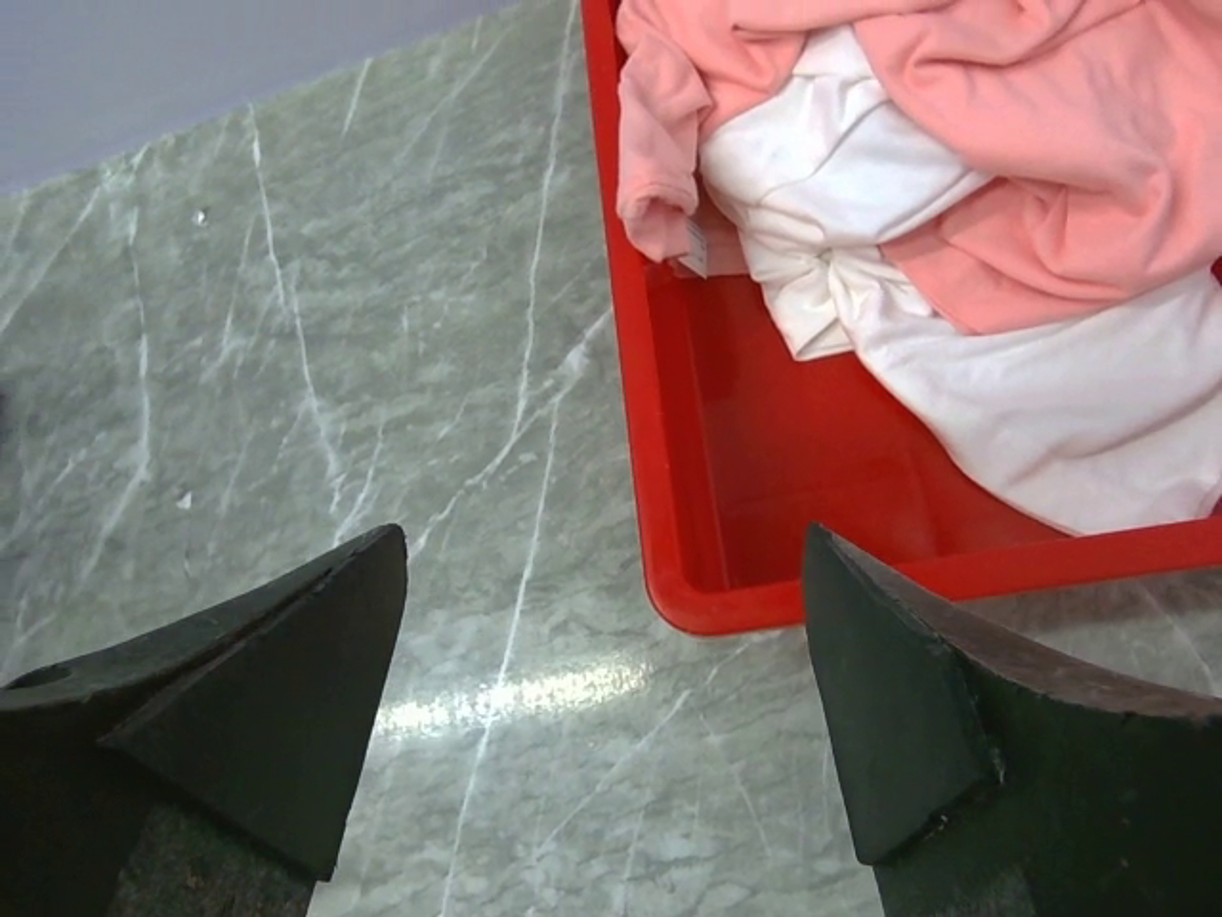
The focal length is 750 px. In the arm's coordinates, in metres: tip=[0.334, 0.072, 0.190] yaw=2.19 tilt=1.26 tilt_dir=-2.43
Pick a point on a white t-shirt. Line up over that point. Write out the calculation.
White t-shirt: at (955, 363)
Going straight down, the gripper lands at: (698, 623)
Error right in the image ≈ 0.100 m
Error up in the image ≈ 0.111 m
Image right, in the arm's axes = (cos(yaw), sin(yaw)) = (cos(2.19), sin(2.19)) = (-0.580, 0.814)
Image up, in the arm's axes = (-sin(yaw), cos(yaw)) = (-0.814, -0.580)
Move = error right × image right + error up × image up = 0.100 × (-0.580, 0.814) + 0.111 × (-0.814, -0.580) = (-0.148, 0.017) m
Target = tip + move = (0.334, 0.072) + (-0.148, 0.017) = (0.186, 0.089) m
Length of the move = √((-0.148)² + 0.017²) = 0.149 m
Lined up to begin with (within 0.02 m)? 0.149 ≥ 0.02, so no
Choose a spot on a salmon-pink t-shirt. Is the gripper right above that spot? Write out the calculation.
Salmon-pink t-shirt: at (1032, 113)
Going straight down, the gripper lands at: (698, 623)
Error right in the image ≈ 0.133 m
Error up in the image ≈ 0.184 m
Image right, in the arm's axes = (cos(yaw), sin(yaw)) = (cos(2.19), sin(2.19)) = (-0.580, 0.814)
Image up, in the arm's axes = (-sin(yaw), cos(yaw)) = (-0.814, -0.580)
Move = error right × image right + error up × image up = 0.133 × (-0.580, 0.814) + 0.184 × (-0.814, -0.580) = (-0.227, 0.002) m
Target = tip + move = (0.334, 0.072) + (-0.227, 0.002) = (0.107, 0.074) m
Length of the move = √((-0.227)² + 0.002²) = 0.227 m
Lined up (within 0.02 m)? 0.227 ≥ 0.02, so no
